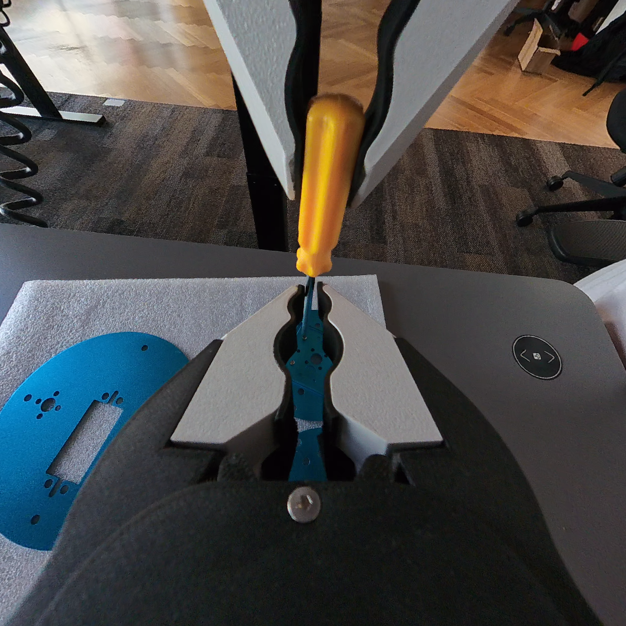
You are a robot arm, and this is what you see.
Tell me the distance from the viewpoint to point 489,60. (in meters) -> 2.219 meters
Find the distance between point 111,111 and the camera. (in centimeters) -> 161.2 centimeters
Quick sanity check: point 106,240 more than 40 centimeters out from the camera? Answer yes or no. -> No
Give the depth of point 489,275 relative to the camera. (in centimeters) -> 24.2 centimeters
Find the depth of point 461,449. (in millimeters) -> 63 millimeters
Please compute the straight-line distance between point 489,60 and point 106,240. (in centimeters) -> 322.0 centimeters
